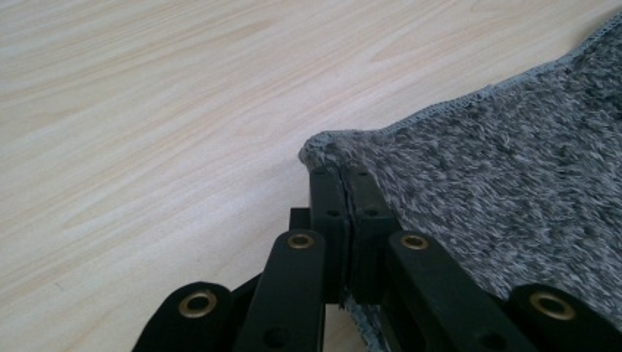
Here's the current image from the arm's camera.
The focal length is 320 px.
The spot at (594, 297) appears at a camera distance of 11.4 cm.
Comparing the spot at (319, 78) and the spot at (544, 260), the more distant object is the spot at (319, 78).
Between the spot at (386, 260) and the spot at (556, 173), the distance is 12.3 cm.
